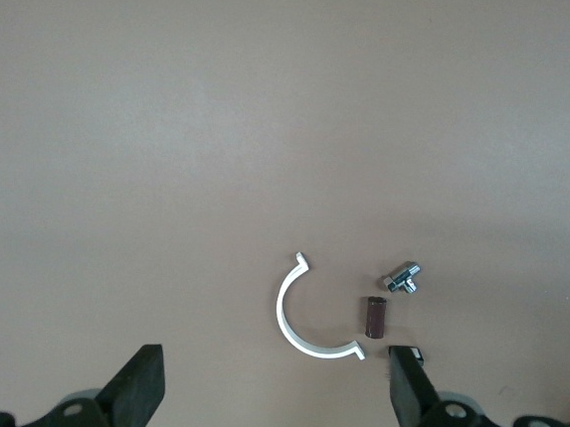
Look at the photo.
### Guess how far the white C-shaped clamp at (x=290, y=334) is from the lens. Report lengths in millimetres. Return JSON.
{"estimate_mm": 619}

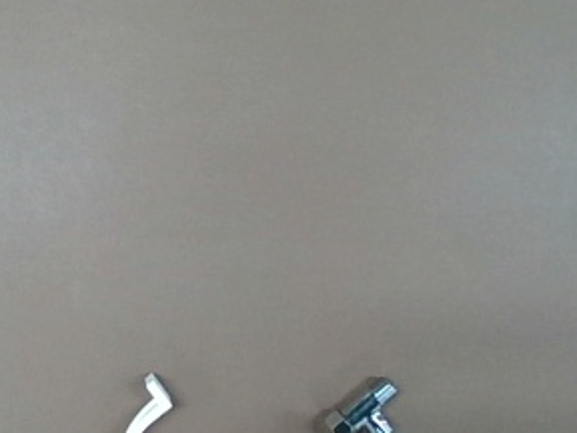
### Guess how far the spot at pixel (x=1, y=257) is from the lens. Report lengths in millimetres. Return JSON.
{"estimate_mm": 585}

